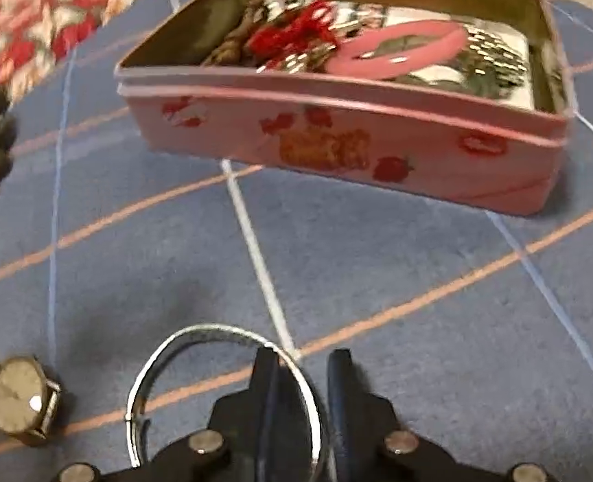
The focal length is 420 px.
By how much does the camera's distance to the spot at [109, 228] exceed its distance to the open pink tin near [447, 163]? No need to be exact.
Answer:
3 cm
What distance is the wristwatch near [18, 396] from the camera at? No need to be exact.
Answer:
12 cm
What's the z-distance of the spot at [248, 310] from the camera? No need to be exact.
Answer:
14 cm
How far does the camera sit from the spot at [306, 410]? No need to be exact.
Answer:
12 cm
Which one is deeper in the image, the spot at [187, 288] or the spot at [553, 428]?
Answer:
the spot at [187, 288]
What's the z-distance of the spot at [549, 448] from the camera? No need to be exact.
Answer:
10 cm
